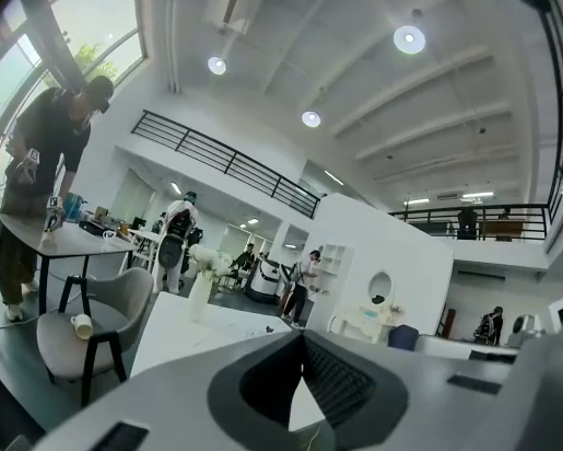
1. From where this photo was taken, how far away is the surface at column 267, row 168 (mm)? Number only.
3655
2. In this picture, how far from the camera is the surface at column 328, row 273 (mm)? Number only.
2525
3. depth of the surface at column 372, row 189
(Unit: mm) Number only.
4879
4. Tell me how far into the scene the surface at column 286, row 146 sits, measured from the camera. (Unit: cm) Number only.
397.3
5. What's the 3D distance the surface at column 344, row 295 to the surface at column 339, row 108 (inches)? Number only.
164.9
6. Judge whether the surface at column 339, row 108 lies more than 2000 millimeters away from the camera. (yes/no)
Yes.
